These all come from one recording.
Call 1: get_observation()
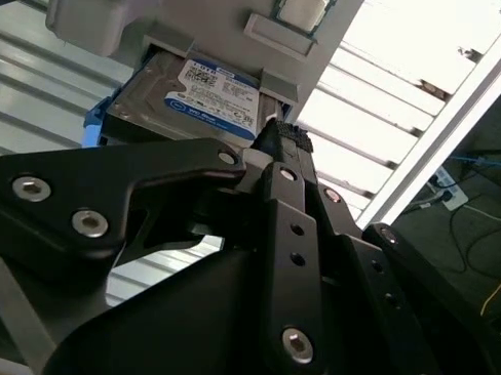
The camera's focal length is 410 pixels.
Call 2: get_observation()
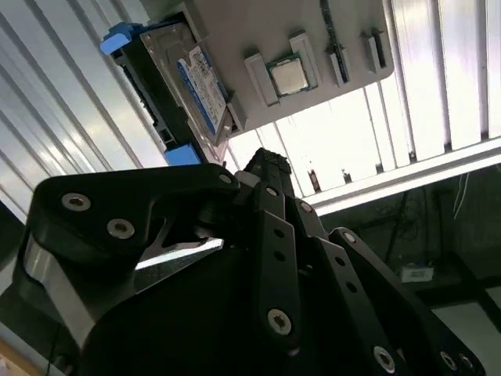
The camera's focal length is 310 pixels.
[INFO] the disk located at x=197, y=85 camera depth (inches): 9
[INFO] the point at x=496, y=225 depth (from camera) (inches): 56
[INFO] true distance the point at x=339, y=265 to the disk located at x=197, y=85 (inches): 7
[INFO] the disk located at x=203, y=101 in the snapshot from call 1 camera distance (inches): 10
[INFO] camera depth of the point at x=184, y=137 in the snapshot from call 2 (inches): 8
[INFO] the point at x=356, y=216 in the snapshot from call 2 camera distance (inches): 56
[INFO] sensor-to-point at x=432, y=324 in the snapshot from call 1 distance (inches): 4
